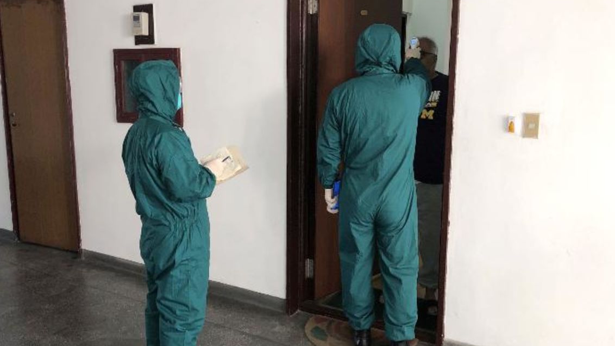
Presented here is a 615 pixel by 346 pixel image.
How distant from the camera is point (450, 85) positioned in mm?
2307

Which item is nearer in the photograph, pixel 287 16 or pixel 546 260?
pixel 546 260

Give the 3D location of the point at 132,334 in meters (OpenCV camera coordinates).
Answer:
(-0.88, 0.81, 2.74)

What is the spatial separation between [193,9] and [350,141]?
1300 millimetres

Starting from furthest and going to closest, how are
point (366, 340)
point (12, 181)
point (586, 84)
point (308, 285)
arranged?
point (12, 181), point (308, 285), point (366, 340), point (586, 84)

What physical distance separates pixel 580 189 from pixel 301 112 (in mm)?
1320

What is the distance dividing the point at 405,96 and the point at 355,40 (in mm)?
824

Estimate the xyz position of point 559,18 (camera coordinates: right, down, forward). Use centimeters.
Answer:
(95, -58, 208)

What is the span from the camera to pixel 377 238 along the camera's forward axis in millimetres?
2419

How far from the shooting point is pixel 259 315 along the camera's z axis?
2.97 meters

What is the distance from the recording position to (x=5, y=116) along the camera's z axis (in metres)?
4.03

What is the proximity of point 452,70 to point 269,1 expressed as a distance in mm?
1024

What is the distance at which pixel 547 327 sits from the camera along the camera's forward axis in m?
2.29

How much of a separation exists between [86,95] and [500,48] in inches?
102

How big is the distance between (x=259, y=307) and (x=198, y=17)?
164cm

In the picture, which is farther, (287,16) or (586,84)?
(287,16)

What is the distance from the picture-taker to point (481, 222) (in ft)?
7.70

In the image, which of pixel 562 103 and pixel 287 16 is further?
pixel 287 16

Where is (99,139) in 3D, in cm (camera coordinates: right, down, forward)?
(-135, -22, 353)

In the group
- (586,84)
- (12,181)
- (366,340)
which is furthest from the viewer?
(12,181)

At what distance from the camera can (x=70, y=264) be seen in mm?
3734

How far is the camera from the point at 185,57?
121 inches

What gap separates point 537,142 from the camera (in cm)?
218
